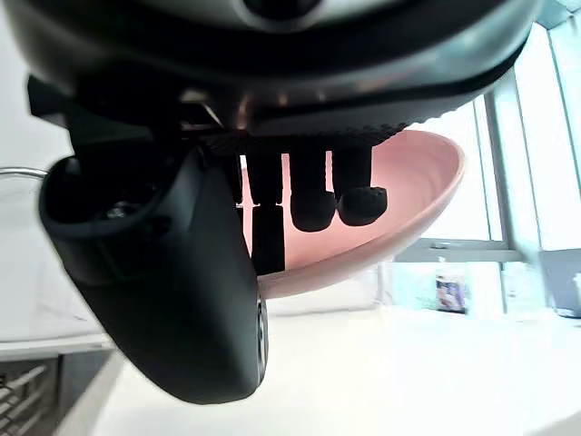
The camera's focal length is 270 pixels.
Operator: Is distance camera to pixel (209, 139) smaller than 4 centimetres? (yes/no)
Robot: No.
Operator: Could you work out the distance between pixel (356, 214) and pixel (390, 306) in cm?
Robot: They're about 79.2 centimetres apart.
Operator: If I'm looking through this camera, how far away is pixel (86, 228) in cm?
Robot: Looks like 4.2 centimetres.
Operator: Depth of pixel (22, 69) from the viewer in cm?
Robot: Pixel (22, 69) sits about 53.0 centimetres away.
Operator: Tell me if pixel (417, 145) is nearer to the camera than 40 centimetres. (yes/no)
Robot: Yes.
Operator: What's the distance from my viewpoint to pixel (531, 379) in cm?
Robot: Roughly 31.6 centimetres.
